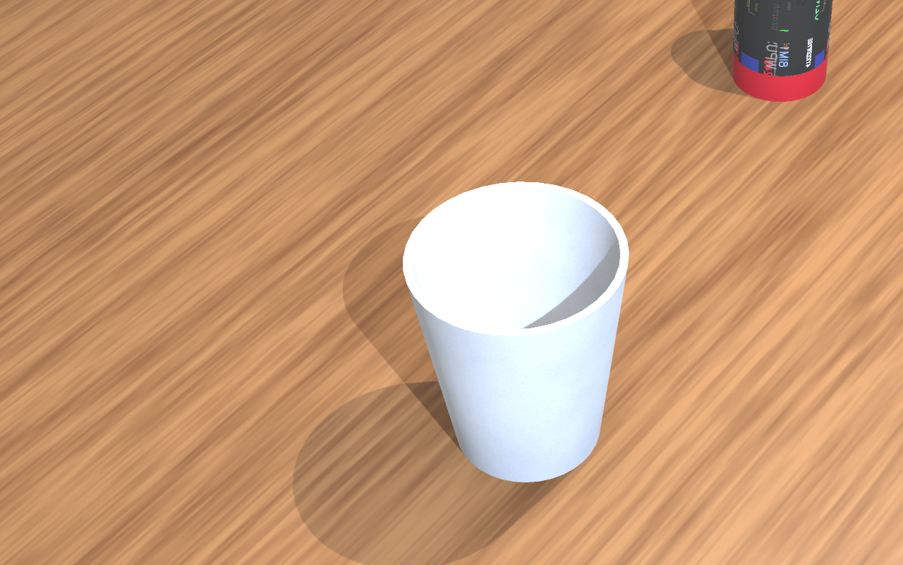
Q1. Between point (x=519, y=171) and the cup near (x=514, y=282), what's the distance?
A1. ~134 mm

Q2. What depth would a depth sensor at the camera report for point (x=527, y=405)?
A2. Somewhere near 628 mm.

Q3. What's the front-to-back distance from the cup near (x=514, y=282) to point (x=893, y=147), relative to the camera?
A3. Something like 115 mm.

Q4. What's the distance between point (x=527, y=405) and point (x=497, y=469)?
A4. Looks like 47 mm.

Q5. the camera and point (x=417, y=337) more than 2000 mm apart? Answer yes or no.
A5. no

